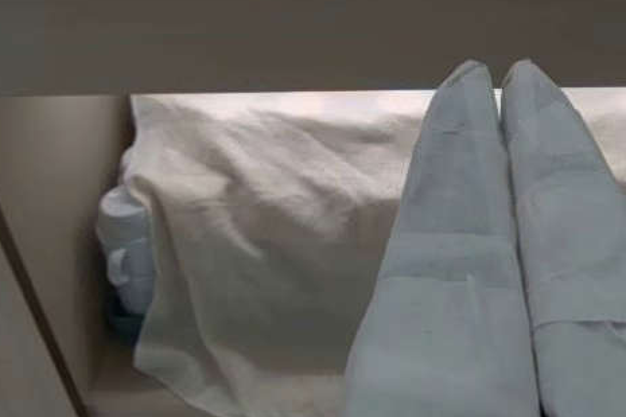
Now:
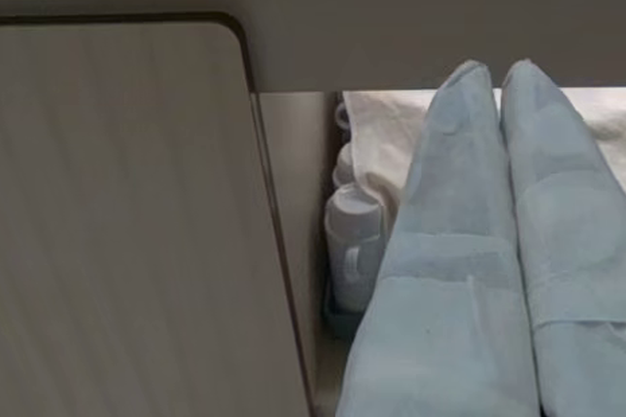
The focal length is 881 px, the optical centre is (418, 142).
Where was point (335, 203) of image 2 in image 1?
[103, 207]
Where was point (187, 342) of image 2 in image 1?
out of view
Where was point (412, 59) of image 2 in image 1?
[90, 64]
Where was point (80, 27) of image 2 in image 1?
out of view
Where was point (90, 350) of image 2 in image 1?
out of view
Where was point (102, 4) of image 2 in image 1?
out of view
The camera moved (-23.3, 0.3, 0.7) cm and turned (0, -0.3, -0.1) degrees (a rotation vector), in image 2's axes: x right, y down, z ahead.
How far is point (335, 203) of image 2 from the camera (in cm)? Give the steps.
Same point in image 1: (103, 207)
Lens distortion: small
Without the rotation = (103, 207) rotated by (0, 0.3, 0.1) degrees = (108, 206)
Parallax in x = 108 − 335 = -227 px
Pixels from centre = 108 − 418 = -310 px
Depth = (focal length × move right − pixels from centre × move ahead) / parallax = (881 × (-23.3) − (-310) × 0.7) / (-227) = (-20527.3 − (-217)) / (-227) = -20310.3 / (-227) = 89.5 cm
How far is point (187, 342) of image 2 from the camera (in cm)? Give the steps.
Same point in image 1: out of view, so can't triangulate
Depth by eye ≈ 82.7 cm
